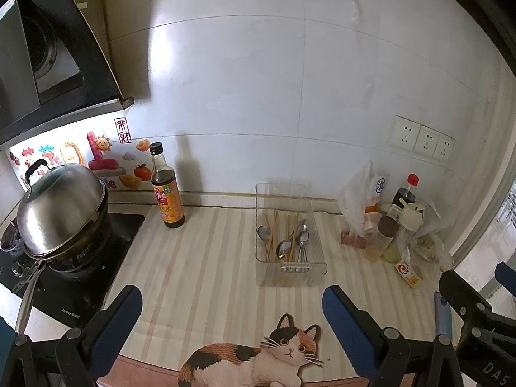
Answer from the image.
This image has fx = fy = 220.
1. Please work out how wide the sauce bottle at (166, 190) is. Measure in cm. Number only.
6.2
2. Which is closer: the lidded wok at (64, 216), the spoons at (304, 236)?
lidded wok
